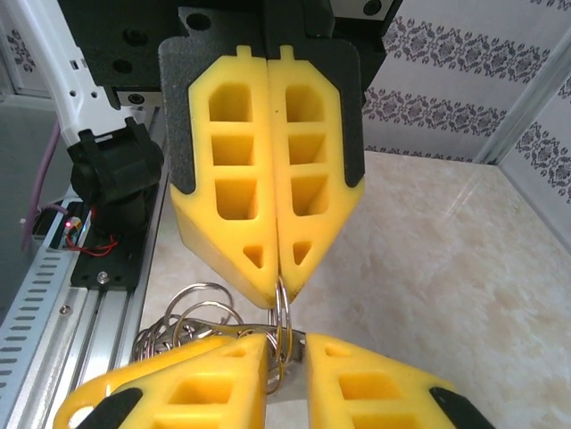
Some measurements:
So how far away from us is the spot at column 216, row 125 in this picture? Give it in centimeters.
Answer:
The depth is 8.7 cm.
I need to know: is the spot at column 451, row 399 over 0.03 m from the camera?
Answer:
Yes
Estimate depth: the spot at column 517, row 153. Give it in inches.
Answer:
Close to 31.4 in.
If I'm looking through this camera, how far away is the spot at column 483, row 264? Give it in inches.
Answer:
Approximately 22.0 in.
